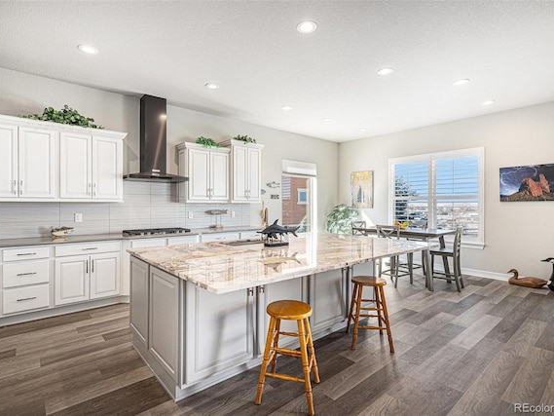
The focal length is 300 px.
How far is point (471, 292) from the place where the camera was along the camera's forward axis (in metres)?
4.42

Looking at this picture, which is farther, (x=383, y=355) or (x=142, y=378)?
(x=383, y=355)

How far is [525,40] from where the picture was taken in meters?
2.89

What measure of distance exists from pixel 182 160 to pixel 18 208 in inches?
82.6

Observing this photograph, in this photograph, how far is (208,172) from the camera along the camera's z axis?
476 centimetres

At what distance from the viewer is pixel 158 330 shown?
218cm

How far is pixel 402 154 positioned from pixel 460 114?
1.33m

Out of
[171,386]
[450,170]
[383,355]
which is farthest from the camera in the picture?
[450,170]

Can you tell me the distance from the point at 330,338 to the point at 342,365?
1.60 feet

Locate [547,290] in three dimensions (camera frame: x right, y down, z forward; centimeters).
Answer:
(389, 119, 453)

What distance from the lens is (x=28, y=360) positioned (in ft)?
7.87

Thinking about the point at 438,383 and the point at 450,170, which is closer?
the point at 438,383

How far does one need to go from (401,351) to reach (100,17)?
3.76m

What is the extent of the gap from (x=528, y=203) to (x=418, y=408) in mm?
4453

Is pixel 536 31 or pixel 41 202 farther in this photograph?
pixel 41 202

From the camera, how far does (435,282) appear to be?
199 inches

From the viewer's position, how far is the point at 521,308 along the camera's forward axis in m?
3.79

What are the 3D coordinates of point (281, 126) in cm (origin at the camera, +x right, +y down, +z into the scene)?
(9, -159, 593)

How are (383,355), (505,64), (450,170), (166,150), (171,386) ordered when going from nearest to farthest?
(171,386) < (383,355) < (505,64) < (166,150) < (450,170)

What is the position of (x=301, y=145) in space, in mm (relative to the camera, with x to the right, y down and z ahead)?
(529, -1369, 6700)

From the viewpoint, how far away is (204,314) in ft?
6.58

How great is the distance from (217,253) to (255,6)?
1959 millimetres

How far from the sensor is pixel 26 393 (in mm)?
1989
